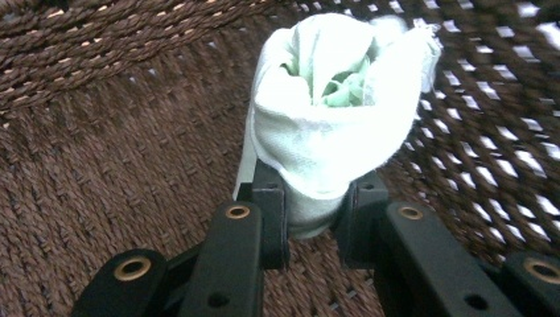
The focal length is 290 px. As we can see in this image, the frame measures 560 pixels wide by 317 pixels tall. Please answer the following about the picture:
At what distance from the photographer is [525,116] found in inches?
3.81

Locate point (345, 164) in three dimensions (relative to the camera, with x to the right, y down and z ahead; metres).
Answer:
(0.018, 0.002, 0.080)

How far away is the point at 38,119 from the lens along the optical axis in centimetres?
17.4

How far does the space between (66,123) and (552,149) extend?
0.235m

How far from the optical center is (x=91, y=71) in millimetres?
174

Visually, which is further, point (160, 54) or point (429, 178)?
point (160, 54)

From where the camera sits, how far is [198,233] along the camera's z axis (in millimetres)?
160

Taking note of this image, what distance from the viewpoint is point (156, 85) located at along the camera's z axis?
0.185 metres

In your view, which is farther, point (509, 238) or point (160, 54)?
point (160, 54)

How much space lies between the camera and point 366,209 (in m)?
0.082

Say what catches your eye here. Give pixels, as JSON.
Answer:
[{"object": "cloth", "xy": [333, 106]}]

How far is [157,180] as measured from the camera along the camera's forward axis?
0.167 m

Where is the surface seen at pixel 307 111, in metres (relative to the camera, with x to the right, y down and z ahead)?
(0.007, -0.012, 0.075)

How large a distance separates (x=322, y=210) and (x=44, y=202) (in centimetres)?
16.3

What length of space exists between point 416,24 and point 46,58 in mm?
183

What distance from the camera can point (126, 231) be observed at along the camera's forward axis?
0.158m

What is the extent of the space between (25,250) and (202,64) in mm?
146

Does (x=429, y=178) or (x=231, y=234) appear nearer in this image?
(x=231, y=234)
